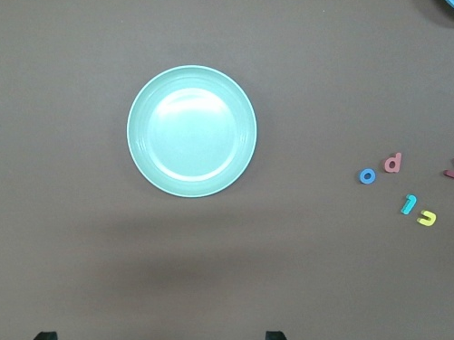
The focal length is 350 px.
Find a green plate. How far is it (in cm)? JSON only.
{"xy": [192, 131], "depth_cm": 55.4}
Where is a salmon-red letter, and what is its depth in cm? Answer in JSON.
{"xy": [392, 162], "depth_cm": 56.5}
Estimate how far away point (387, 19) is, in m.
0.525
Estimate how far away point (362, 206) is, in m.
0.583
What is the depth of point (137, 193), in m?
0.580
